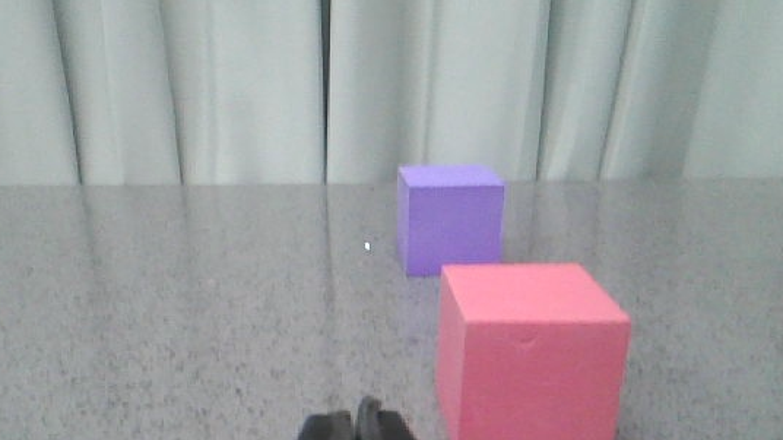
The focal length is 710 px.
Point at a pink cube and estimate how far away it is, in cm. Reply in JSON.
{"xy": [533, 339], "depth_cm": 25.4}
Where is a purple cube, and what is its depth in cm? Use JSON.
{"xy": [449, 222], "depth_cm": 45.4}
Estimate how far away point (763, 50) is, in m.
0.69
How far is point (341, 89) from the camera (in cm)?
68.2
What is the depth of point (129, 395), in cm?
32.5
